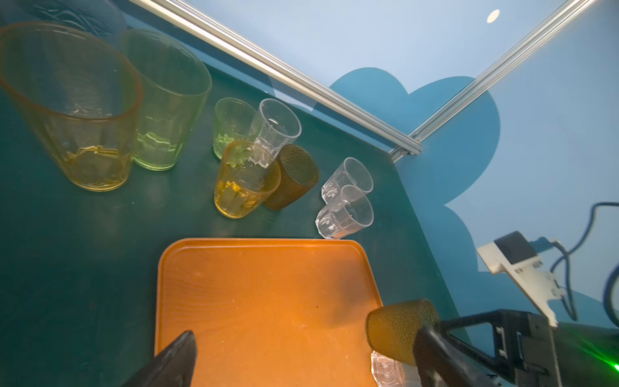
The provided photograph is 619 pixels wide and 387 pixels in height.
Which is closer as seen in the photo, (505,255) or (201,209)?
(505,255)

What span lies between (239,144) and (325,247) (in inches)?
9.33

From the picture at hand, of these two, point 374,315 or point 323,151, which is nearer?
point 374,315

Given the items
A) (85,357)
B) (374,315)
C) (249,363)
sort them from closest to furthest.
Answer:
(85,357)
(249,363)
(374,315)

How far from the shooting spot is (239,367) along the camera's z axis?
0.851 ft

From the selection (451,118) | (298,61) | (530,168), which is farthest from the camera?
(451,118)

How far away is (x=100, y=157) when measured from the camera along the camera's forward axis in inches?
8.06

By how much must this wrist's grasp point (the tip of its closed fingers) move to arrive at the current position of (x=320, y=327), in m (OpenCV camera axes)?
(0.025, 0.117, 0.249)

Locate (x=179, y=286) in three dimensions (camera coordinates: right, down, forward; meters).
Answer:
(-0.151, 0.082, 0.260)

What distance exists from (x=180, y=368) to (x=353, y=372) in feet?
1.127

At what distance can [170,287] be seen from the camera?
0.839 feet

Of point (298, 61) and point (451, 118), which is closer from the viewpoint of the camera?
point (298, 61)

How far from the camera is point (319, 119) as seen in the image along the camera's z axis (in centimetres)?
64.4

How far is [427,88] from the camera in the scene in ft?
2.150

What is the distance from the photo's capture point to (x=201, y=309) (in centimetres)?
26.4

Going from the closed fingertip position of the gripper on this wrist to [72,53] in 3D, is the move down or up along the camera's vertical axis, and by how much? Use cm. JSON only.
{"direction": "up", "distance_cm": 17.7}

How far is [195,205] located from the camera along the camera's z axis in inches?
12.50

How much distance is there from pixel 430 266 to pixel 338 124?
1.602ft

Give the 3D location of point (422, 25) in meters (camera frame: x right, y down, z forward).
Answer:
(0.276, -0.413, 0.510)

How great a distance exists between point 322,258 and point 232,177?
8.73 inches

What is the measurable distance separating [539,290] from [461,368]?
0.803ft

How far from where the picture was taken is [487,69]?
0.631 meters

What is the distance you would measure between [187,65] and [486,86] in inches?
31.80

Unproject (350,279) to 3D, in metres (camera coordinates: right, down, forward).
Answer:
(0.088, 0.122, 0.426)

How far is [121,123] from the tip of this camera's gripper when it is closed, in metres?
0.214

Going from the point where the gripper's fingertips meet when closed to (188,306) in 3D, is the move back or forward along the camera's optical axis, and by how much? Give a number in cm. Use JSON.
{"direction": "forward", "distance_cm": 16.3}

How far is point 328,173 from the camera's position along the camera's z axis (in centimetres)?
54.8
